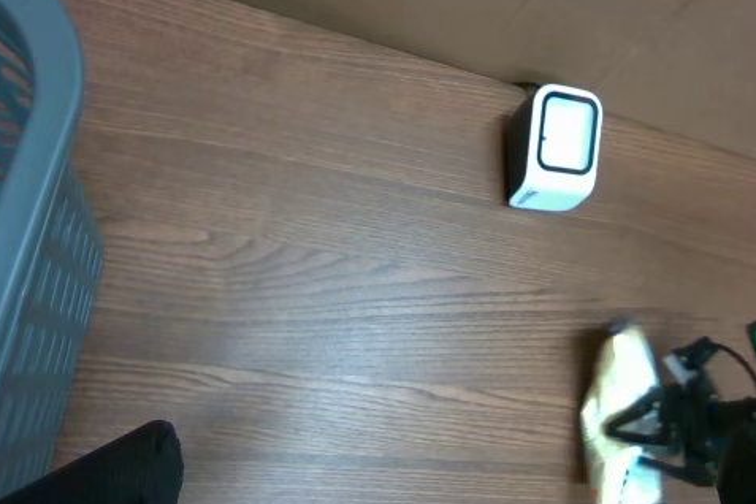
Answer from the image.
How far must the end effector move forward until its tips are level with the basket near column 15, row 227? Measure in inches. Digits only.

4

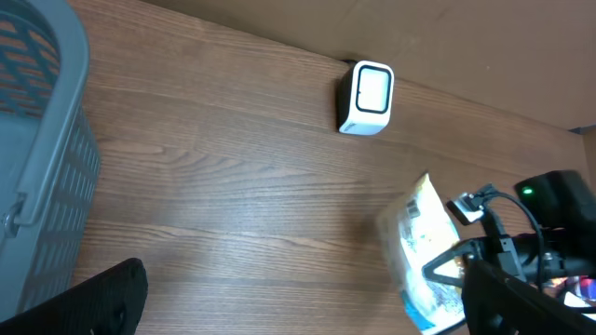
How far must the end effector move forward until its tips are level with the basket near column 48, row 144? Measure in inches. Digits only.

4

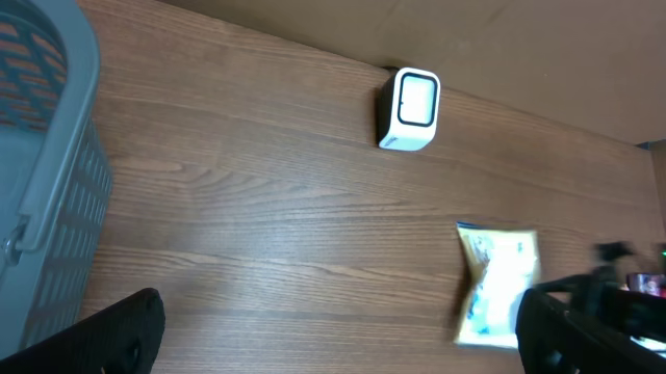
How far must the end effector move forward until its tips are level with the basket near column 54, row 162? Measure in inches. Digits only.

4

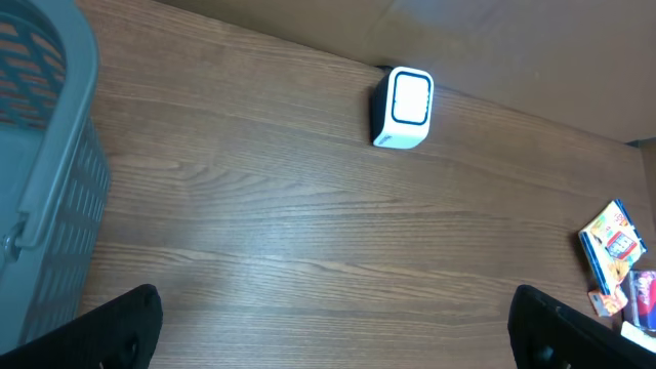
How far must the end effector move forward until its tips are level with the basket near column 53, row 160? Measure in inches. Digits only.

4

